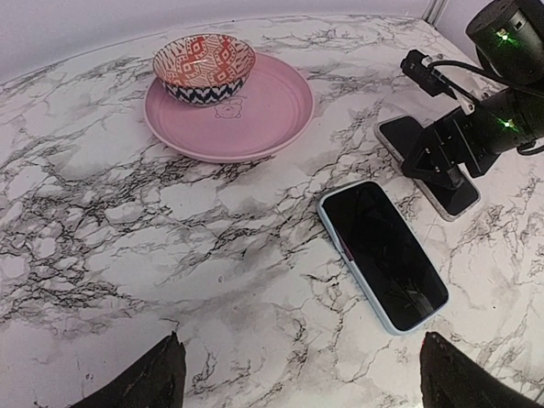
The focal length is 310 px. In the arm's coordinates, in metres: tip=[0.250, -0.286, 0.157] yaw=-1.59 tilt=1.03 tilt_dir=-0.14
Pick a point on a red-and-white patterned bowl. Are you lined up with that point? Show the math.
Red-and-white patterned bowl: at (203, 69)
Spot straight below the gripper: (265, 366)
Error right in the picture ≈ -0.100 m
Error up in the picture ≈ 0.330 m
Picture right, in the arm's axes = (cos(yaw), sin(yaw)) = (cos(-1.59), sin(-1.59)) = (-0.019, -1.000)
Picture up, in the arm's axes = (-sin(yaw), cos(yaw)) = (1.000, -0.019)
Move = error right · picture right + error up · picture up = -0.100 · (-0.019, -1.000) + 0.330 · (1.000, -0.019) = (0.332, 0.094) m
Goal = tip + move = (0.250, -0.286) + (0.332, 0.094) = (0.582, -0.192) m
Distance to move = √(0.332² + 0.094²) = 0.345 m
Lined up (within 0.02 m)? 0.345 ≥ 0.02, so no
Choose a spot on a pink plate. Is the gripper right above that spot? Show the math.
Pink plate: at (255, 123)
Spot straight below the gripper: (265, 366)
Error right in the picture ≈ -0.023 m
Error up in the picture ≈ 0.254 m
Picture right, in the arm's axes = (cos(yaw), sin(yaw)) = (cos(-1.59), sin(-1.59)) = (-0.019, -1.000)
Picture up, in the arm's axes = (-sin(yaw), cos(yaw)) = (1.000, -0.019)
Move = error right · picture right + error up · picture up = -0.023 · (-0.019, -1.000) + 0.254 · (1.000, -0.019) = (0.254, 0.018) m
Goal = tip + move = (0.250, -0.286) + (0.254, 0.018) = (0.504, -0.268) m
Distance to move = √(0.254² + 0.018²) = 0.255 m
Lined up (within 0.02 m)? 0.255 ≥ 0.02, so no
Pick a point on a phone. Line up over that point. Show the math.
Phone: at (394, 272)
Spot straight below the gripper: (265, 366)
Error right in the picture ≈ 0.112 m
Error up in the picture ≈ 0.080 m
Picture right, in the arm's axes = (cos(yaw), sin(yaw)) = (cos(-1.59), sin(-1.59)) = (-0.019, -1.000)
Picture up, in the arm's axes = (-sin(yaw), cos(yaw)) = (1.000, -0.019)
Move = error right · picture right + error up · picture up = 0.112 · (-0.019, -1.000) + 0.080 · (1.000, -0.019) = (0.078, -0.114) m
Goal = tip + move = (0.250, -0.286) + (0.078, -0.114) = (0.328, -0.400) m
Distance to move = √(0.078² + (-0.114)²) = 0.138 m
Lined up before the move (within 0.02 m)? 0.138 ≥ 0.02, so no
